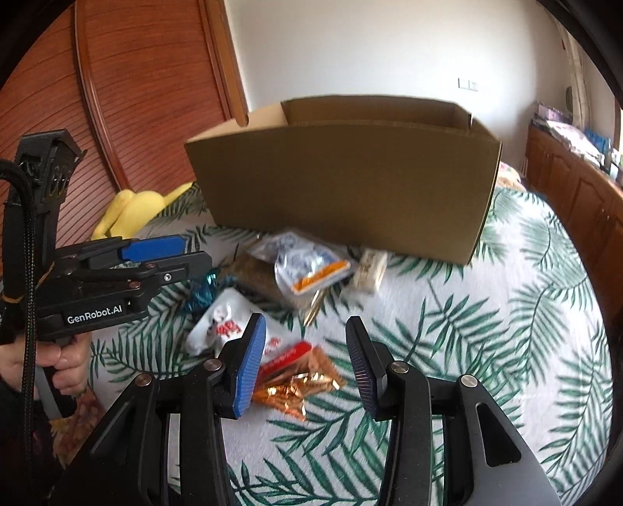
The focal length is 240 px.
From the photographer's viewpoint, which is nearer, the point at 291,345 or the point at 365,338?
the point at 365,338

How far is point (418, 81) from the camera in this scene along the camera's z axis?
4.276 feet

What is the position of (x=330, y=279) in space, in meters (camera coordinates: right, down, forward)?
(0.019, 0.016, 0.172)

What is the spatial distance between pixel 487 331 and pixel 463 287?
4.8 cm

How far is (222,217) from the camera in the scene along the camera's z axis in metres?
0.29

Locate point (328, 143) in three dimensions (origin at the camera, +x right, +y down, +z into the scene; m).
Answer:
(0.018, -0.086, 0.166)

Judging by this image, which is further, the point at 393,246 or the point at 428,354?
the point at 393,246

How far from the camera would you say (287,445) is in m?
0.11

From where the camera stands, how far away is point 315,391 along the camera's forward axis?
131mm

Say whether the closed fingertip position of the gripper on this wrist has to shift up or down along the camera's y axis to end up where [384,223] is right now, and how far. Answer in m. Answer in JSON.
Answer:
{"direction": "up", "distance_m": 0.066}

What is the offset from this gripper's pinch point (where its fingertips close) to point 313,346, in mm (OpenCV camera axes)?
(5, 27, 34)

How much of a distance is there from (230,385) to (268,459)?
90 millimetres

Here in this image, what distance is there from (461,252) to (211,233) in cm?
28.8

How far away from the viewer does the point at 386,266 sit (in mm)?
209

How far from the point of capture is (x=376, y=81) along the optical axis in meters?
1.44

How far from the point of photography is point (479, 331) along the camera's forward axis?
5.62 inches

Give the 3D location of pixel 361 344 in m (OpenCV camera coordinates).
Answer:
(0.023, 0.036, 0.093)

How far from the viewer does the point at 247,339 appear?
0.09 m

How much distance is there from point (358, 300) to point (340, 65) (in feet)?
6.59

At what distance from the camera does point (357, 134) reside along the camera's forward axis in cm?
15.1

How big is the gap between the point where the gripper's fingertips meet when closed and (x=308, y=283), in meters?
0.04

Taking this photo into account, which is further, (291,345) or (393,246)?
(393,246)

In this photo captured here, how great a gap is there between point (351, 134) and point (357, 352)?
0.465ft

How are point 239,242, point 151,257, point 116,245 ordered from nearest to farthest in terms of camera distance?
point 116,245, point 151,257, point 239,242

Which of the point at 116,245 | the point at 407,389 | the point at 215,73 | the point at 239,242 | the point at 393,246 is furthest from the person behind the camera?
the point at 215,73

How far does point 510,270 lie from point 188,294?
32.7 centimetres

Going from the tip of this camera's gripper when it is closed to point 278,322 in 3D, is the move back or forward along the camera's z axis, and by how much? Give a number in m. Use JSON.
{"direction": "forward", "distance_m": 0.051}
